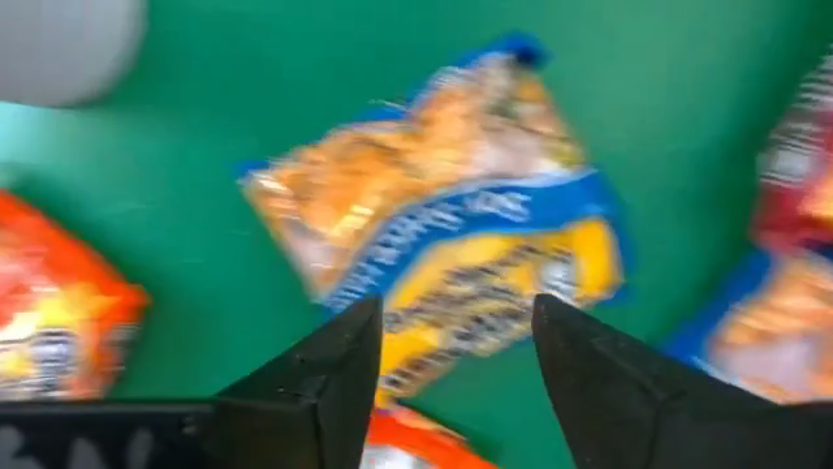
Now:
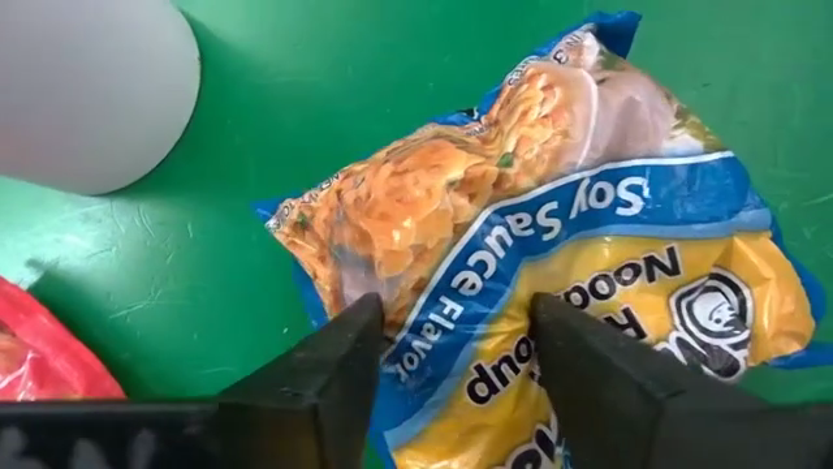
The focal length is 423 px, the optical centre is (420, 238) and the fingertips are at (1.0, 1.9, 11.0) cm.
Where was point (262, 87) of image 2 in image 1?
[205, 16]
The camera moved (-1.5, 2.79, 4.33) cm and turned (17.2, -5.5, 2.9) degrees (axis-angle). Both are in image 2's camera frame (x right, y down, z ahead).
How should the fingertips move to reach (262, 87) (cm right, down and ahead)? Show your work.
Match in image 1: (205, 16)
Lens distortion: small
With the camera's turn undone = (205, 16) rotated by (-17.2, 5.5, -2.9) degrees = (265, 174)
Parallax in y = 174 − 87 = 87 px
Pixels from centre = 174 − 238 = -64 px
Depth = (focal length × move down − pixels from centre × move ahead) / parallax = (423 × 2.79 − (-64) × 4.33) / 87 = (1180.17 − (-277.12)) / 87 = 1457.29 / 87 = 16.8 cm
Right of the camera = (x − centre x) × depth / focal length = (262 − 420) × 16.8 / 423 = -6.3 cm
Down from the camera = (y − centre y) × depth / focal length = (87 − 238) × 16.8 / 423 = -6.0 cm
From the fingertips = (right, down, depth) − fingertips = (-6.3, -6.0, 16.8) − (1.0, 1.9, 11.0) = (-7.3, -7.9, 5.8) cm
Between the fingers? no
